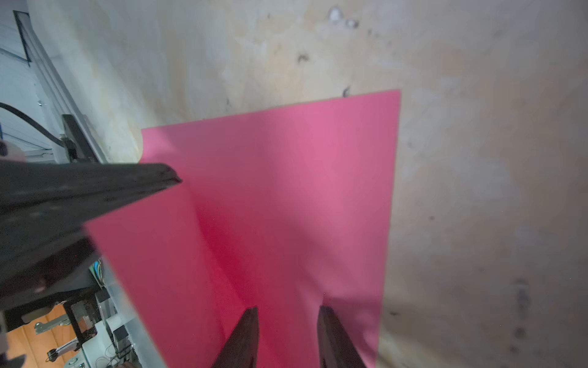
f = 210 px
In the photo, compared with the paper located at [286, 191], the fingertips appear lower.
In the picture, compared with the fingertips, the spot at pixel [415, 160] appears higher.
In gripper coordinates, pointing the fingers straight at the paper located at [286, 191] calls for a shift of 0.2 centimeters left and 5.1 centimeters up.
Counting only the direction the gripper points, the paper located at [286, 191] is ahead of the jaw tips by 1.3 centimeters.
